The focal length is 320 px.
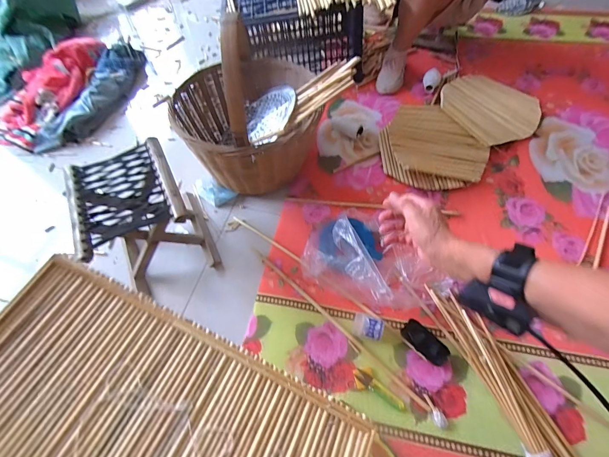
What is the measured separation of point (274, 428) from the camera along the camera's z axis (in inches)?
13.56

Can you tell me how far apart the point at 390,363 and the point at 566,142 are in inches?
34.13

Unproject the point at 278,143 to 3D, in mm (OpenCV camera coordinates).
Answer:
(-61, -202, 755)

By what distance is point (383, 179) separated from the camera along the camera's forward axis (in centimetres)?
94.8

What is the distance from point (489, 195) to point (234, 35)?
2.578 feet

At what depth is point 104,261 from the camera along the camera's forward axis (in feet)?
2.719

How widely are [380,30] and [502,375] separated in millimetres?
1277

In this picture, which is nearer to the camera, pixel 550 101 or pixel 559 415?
pixel 559 415

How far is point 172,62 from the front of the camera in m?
1.302

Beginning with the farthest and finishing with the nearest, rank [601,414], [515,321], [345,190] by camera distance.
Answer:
[345,190] → [601,414] → [515,321]

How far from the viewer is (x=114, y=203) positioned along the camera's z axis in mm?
722

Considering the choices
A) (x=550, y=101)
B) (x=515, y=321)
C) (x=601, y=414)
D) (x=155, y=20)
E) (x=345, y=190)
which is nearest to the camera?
(x=515, y=321)

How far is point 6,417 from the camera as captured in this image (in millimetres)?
313

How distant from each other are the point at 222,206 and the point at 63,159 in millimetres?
563

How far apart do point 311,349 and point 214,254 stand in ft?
1.148

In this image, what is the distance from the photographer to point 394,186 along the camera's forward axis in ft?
3.031

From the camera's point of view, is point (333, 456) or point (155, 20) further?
point (155, 20)

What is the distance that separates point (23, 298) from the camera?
0.364 m

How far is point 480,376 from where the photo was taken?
2.212ft

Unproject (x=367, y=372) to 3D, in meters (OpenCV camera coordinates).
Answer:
(0.136, 0.311, 0.684)

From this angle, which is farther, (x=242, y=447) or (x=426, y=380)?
(x=426, y=380)

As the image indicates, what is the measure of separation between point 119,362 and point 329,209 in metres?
0.662

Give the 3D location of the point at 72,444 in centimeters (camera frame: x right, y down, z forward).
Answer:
(-22.9, 21.4, 31.3)
